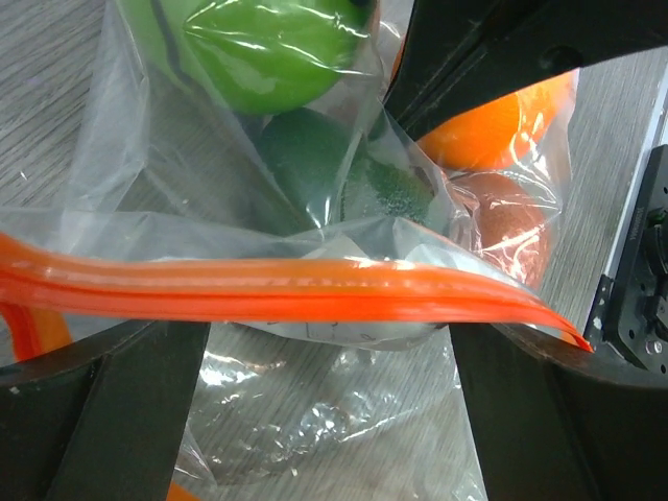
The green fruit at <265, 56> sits 8.2 cm from the gripper's fingertips.
